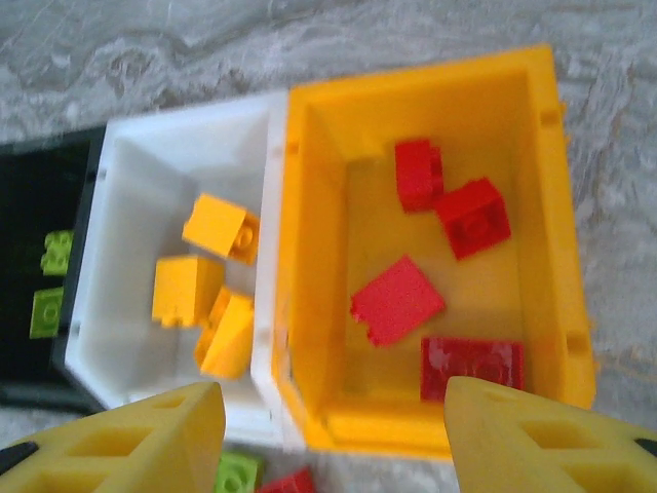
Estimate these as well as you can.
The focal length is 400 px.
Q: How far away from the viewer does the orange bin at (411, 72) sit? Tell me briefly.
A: Close to 18.5 cm.
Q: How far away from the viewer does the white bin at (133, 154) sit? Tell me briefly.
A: Close to 24.6 cm.
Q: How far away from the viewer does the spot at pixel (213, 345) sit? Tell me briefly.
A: Close to 22.8 cm.
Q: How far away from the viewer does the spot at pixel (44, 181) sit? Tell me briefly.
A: Close to 30.5 cm.
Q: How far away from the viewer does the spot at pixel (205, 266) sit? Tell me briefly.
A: Close to 25.8 cm.
